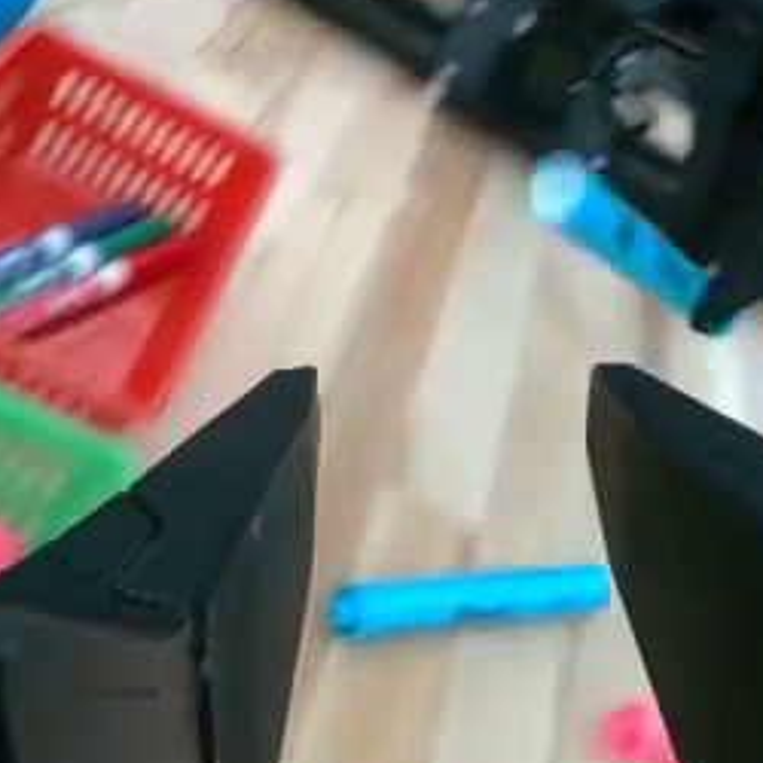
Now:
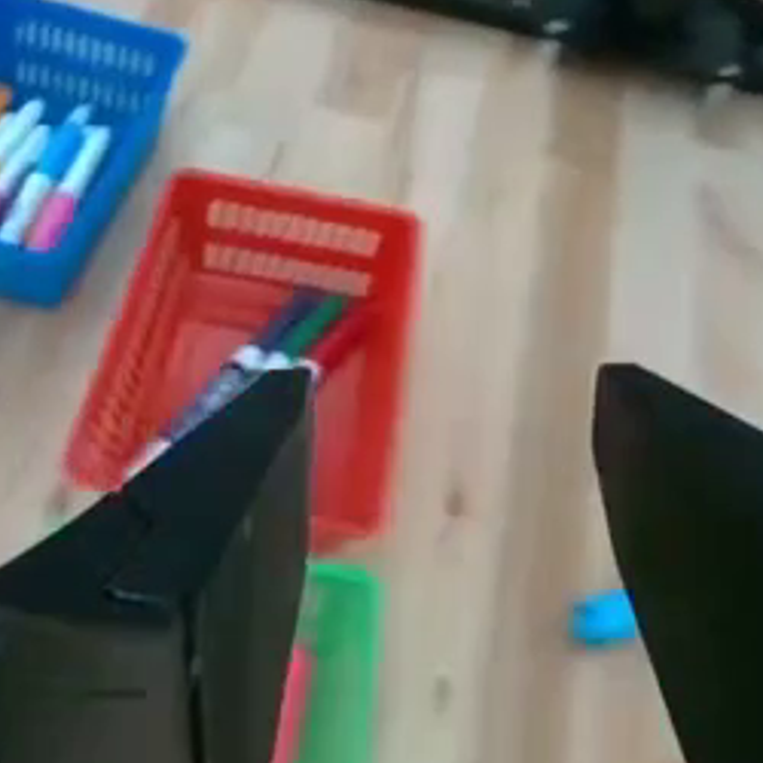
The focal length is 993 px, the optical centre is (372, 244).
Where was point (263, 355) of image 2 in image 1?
[73, 243]
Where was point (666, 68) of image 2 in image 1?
[538, 153]
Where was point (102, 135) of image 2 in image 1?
out of view
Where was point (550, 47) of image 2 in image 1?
[437, 91]
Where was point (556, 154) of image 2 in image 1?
[417, 182]
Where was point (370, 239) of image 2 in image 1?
[221, 165]
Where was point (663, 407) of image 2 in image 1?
on the gripper
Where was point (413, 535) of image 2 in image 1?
hidden
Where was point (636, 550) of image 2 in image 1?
on the gripper
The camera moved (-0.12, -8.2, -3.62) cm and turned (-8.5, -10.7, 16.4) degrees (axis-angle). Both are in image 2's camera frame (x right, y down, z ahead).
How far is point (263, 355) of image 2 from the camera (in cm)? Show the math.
In image 1: (73, 243)
Lens distortion: small
Without the rotation = (73, 243) rotated by (8.5, 10.7, -16.4) degrees = (254, 155)
Parallax in y = 155 - 355 = -200 px
Pixels from centre = 155 - 244 = -89 px
Depth = (focal length * move down - pixels from centre * move ahead) / parallax = (993 * (-8.2) - (-89) * (-3.62)) / (-200) = (-8142.6 - 322.18) / (-200) = -8464.78 / (-200) = 42.3 cm
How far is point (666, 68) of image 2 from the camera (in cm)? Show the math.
In image 1: (538, 153)
Lens distortion: small
Without the rotation = (538, 153) rotated by (8.5, 10.7, -16.4) degrees = (685, -80)
Parallax in y = -80 - 68 = -148 px
Pixels from centre = -80 - 244 = -324 px
Depth = (focal length * move down - pixels from centre * move ahead) / parallax = (993 * (-8.2) - (-324) * (-3.62)) / (-148) = (-8142.6 - 1172.88) / (-148) = -9315.48 / (-148) = 62.9 cm
